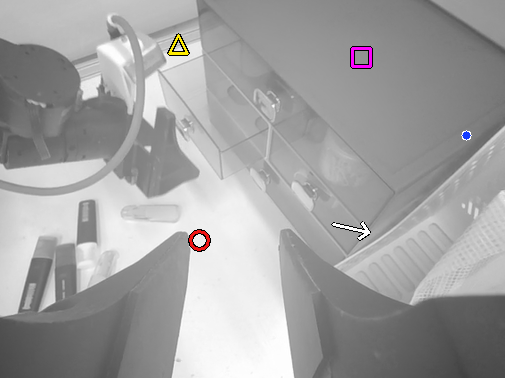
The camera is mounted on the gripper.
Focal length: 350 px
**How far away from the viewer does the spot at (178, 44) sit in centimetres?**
73.5cm

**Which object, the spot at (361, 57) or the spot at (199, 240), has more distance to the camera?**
The spot at (199, 240)

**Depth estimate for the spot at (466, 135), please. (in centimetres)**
31.2cm

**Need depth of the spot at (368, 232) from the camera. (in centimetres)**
35.0cm

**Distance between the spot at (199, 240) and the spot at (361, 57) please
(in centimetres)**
31.3cm

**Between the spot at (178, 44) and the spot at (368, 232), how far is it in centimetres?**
58.3cm

